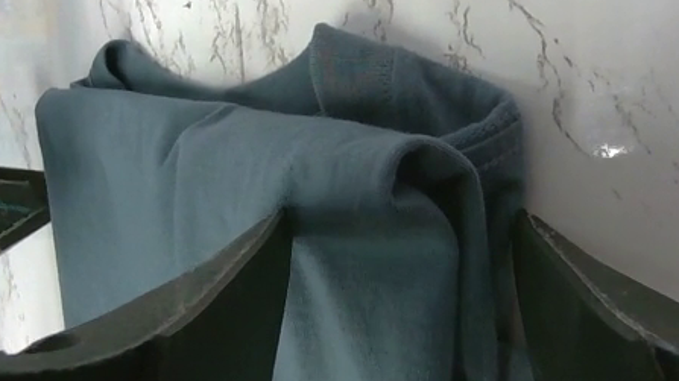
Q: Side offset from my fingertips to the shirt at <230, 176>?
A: left by 5.2 cm
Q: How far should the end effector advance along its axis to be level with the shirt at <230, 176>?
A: 2.9 cm
